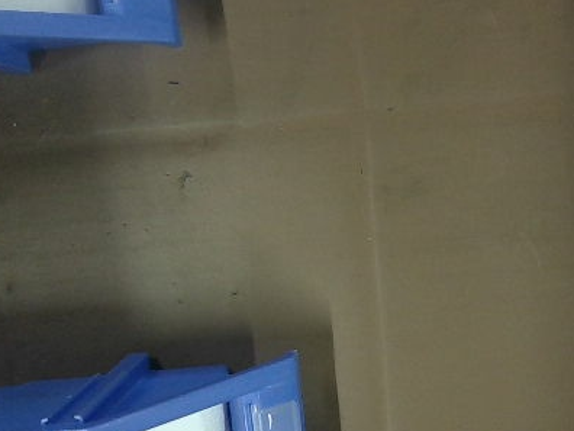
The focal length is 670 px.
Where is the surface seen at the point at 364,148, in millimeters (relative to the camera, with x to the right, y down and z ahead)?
(51, -44, 440)

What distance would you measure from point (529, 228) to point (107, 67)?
29.3 centimetres

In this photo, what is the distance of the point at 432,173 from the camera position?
0.438 metres

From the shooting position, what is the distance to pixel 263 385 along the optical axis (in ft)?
1.295

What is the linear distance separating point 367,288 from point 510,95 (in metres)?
0.157

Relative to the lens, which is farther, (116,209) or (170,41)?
(116,209)

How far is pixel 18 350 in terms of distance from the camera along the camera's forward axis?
471 millimetres

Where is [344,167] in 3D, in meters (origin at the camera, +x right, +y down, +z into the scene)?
(0.038, -0.031, 0.442)

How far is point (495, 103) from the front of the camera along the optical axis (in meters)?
0.430

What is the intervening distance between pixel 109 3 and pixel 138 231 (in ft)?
0.473

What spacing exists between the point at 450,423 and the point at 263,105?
0.251 m

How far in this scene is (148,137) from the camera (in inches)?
17.74

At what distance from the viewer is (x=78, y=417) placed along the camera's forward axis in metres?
0.338

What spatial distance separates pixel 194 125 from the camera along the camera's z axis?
44.7 cm

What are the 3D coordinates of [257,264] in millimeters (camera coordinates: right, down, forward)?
(-20, 33, 453)

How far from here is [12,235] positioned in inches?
18.26

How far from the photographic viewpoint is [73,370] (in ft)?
1.541

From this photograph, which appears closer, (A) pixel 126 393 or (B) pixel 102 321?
(A) pixel 126 393

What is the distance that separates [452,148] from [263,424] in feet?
0.697

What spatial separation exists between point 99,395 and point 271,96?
8.25 inches
